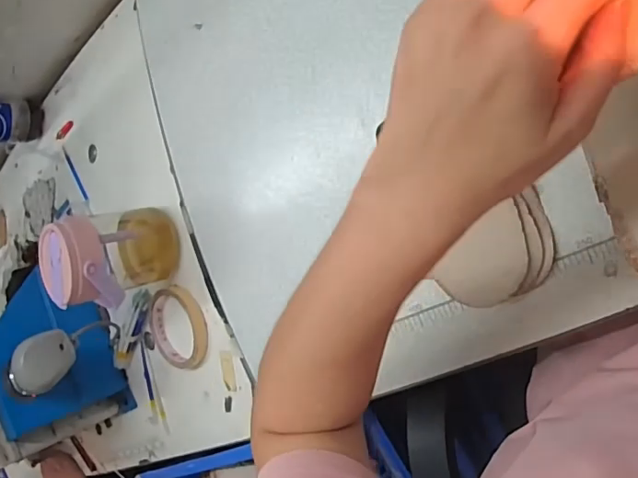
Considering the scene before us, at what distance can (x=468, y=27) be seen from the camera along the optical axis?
0.575ft

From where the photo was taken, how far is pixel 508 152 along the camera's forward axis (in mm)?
189

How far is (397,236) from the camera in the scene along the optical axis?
0.735 ft

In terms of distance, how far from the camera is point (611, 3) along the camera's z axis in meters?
0.173

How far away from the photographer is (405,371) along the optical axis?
1.542 ft

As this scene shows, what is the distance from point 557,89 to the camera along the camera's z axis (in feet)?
0.587

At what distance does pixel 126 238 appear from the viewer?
0.627 meters

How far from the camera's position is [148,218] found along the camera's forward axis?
619 millimetres

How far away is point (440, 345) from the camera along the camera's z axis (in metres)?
0.446
